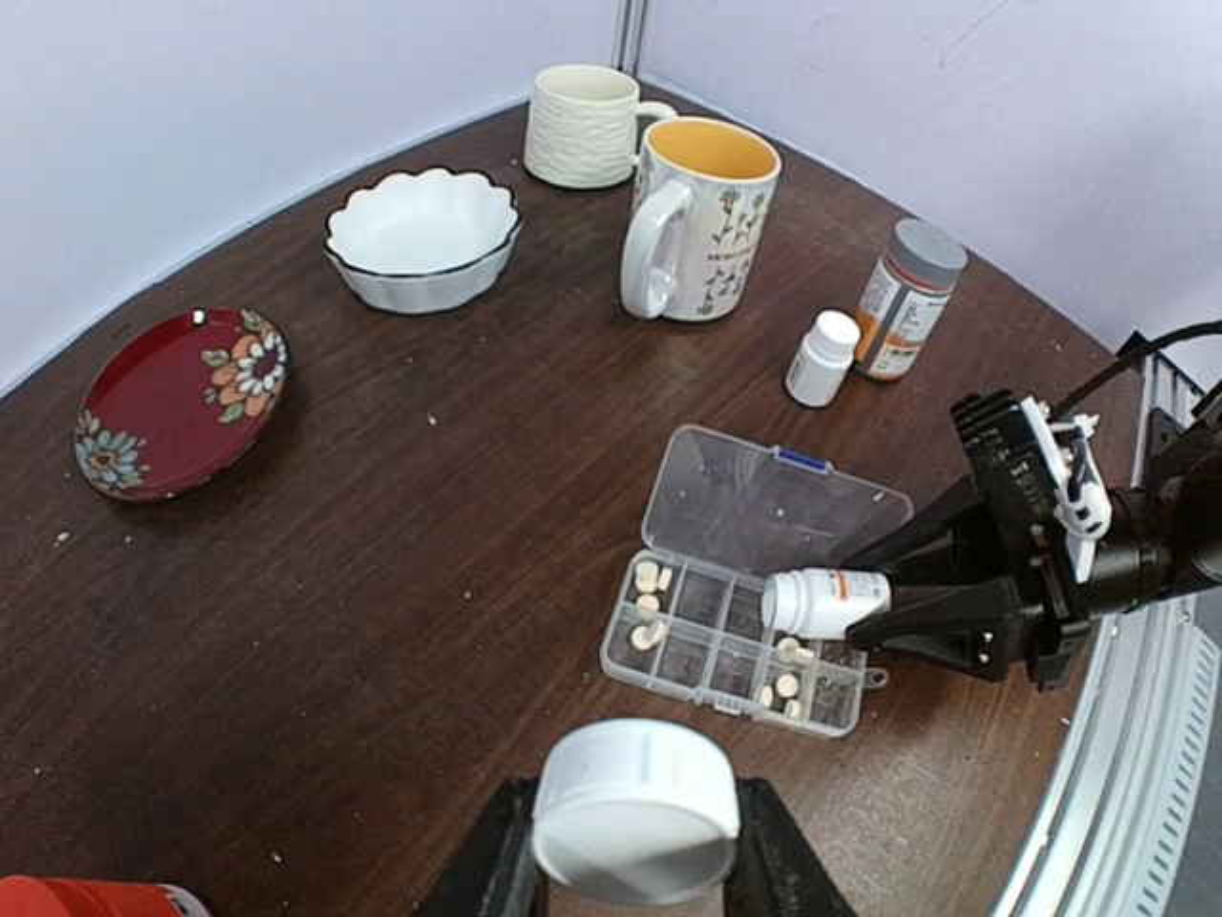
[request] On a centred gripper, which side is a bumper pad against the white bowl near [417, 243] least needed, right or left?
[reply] Right
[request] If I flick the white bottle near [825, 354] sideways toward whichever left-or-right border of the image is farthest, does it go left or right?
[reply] Left
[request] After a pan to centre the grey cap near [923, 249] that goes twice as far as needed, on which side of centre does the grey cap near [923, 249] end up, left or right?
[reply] Left
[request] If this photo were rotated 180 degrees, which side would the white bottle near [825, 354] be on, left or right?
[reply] Left
